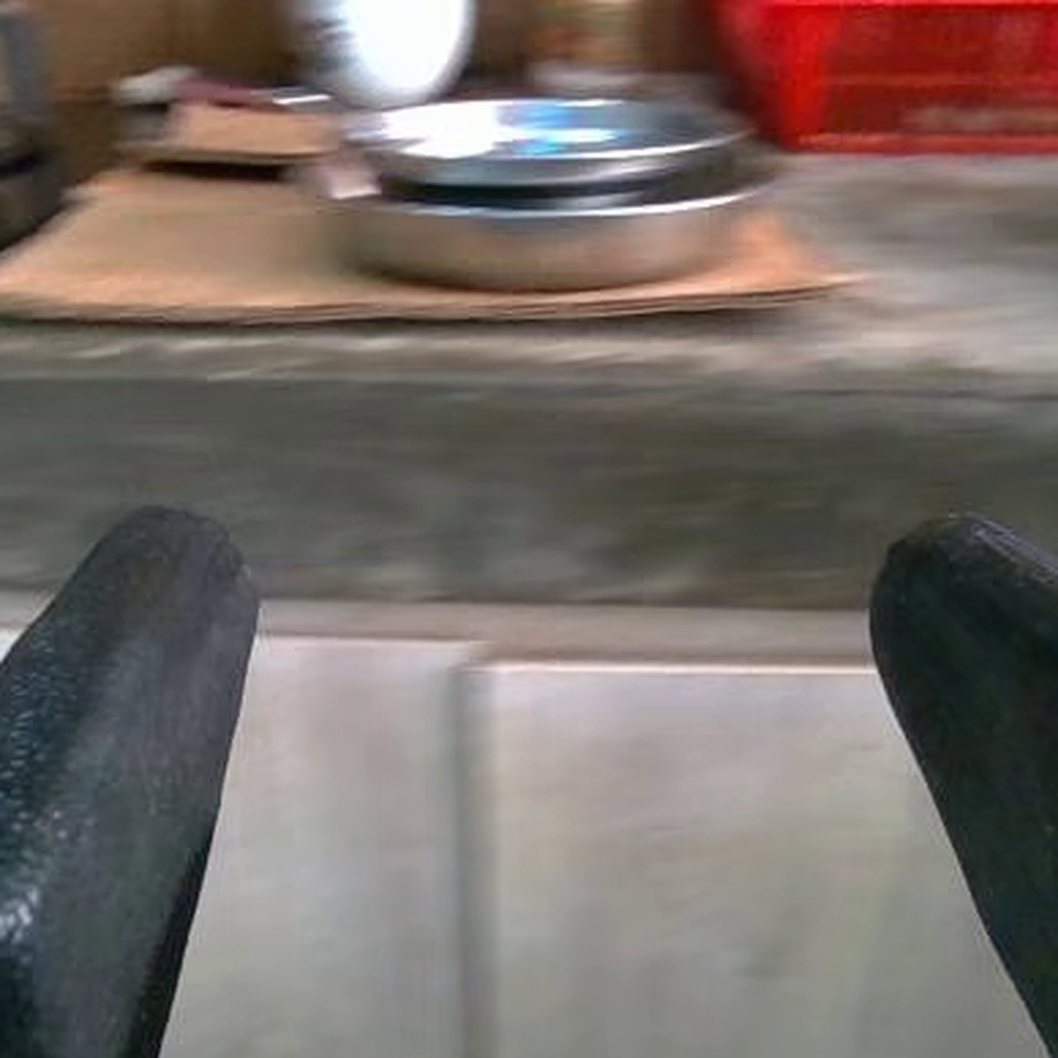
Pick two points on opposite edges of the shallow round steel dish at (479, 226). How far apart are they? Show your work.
Real span ≈ 12.3 cm
Edges: (340, 230), (738, 221)
Apparent span = sqrt((738 - 340)^2 + (230 - 221)^2) = 398 px
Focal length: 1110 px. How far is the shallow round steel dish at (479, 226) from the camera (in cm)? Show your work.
Depth = focal length * real span / apparent span = 1110 * 12.3 / 398 = 34.3 cm
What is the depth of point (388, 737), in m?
0.359
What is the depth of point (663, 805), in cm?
36.2
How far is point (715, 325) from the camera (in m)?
0.329
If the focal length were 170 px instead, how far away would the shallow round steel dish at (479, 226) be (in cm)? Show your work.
Depth = focal length * real span / apparent span = 170 * 12.3 / 398 = 5.3 cm
